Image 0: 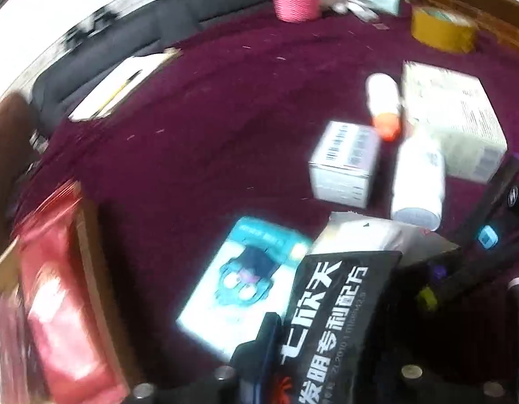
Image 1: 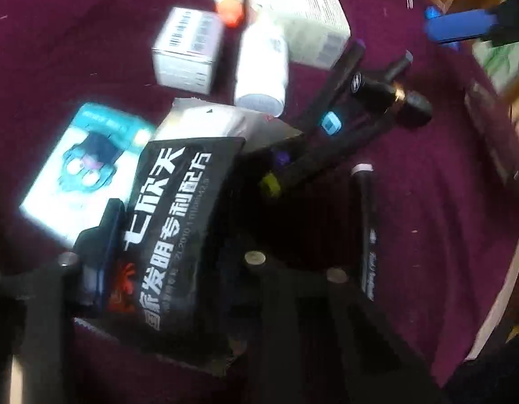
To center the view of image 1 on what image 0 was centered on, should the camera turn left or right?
Left.
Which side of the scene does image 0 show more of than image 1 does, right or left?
Left.
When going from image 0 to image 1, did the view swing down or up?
Down.
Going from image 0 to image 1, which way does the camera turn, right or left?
Right.
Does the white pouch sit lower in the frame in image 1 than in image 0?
No.
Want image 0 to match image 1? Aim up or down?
Down.
